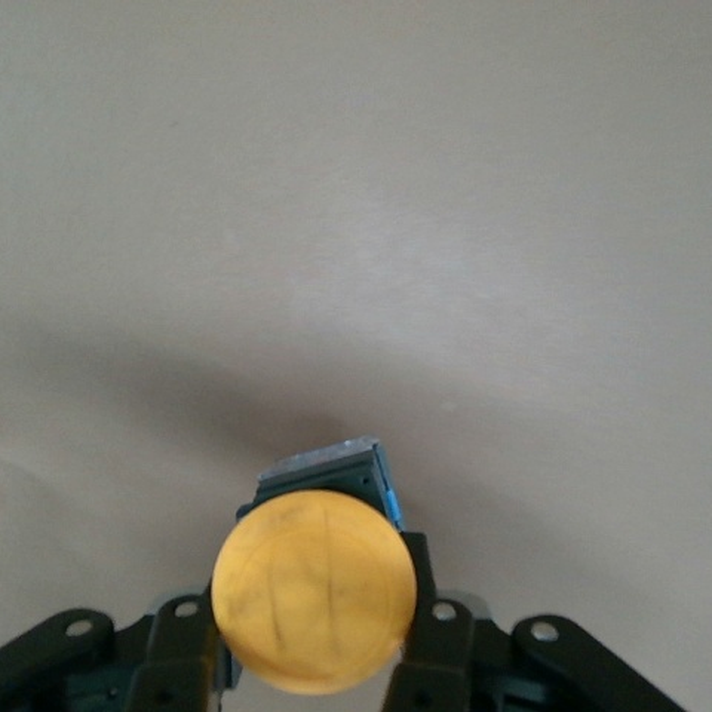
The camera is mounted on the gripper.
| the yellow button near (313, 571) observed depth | 11cm |
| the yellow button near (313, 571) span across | 4cm |
